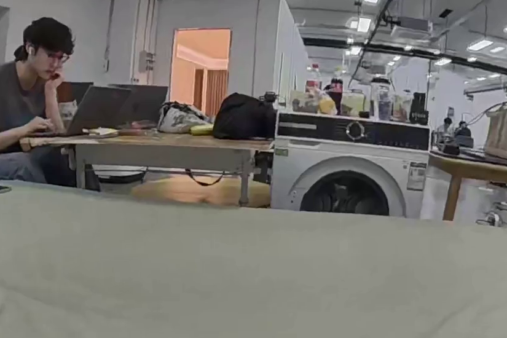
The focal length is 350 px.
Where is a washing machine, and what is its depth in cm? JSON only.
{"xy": [331, 162], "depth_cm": 129.0}
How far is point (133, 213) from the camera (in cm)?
84.6
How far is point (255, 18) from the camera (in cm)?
557.5
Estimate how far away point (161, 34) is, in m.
5.612
